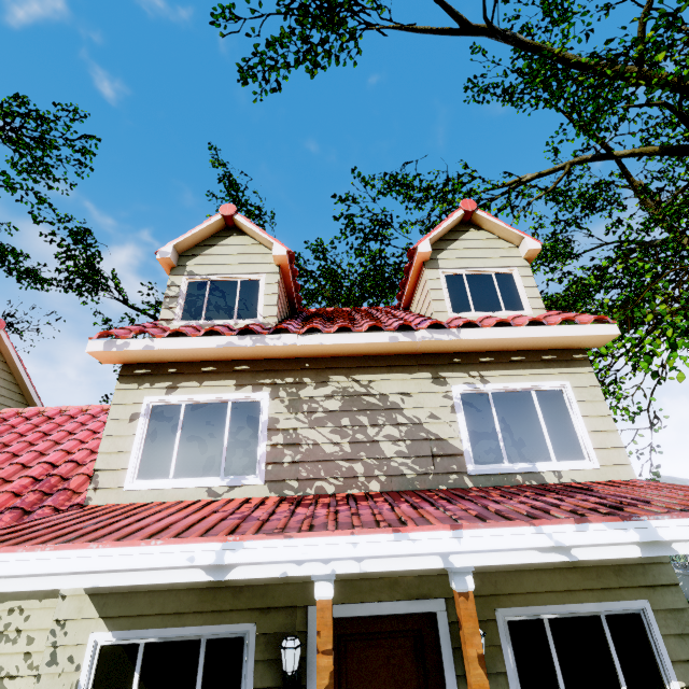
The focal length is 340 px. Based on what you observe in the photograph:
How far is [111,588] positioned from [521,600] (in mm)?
5255

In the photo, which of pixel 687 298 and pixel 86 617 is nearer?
pixel 86 617

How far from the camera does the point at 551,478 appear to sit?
5.09 metres

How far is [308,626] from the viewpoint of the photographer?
425 centimetres

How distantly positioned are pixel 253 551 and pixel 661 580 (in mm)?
5379

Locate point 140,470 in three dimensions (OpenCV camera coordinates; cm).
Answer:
(-302, 187, 511)

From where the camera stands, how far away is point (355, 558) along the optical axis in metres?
2.93

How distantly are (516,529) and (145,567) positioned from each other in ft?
10.3

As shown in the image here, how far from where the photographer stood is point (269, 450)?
5.22m

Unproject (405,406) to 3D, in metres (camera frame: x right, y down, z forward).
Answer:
(0.98, 1.00, 5.55)

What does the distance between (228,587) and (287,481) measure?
143 centimetres

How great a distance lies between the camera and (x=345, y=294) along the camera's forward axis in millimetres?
19953

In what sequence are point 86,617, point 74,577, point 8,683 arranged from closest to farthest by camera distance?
point 74,577, point 86,617, point 8,683

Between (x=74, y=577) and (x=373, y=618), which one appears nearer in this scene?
(x=74, y=577)

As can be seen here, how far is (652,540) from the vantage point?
9.89 ft

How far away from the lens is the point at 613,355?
44.9 feet

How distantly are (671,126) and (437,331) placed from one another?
21.0 metres

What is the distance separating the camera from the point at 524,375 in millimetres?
5852

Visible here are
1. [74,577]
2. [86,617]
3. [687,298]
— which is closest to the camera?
[74,577]

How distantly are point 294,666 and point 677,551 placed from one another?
400 cm

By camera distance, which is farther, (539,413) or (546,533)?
(539,413)

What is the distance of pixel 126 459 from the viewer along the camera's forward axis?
5129 mm

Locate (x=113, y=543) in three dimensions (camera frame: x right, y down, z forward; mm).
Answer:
(-1940, 1669, 2895)
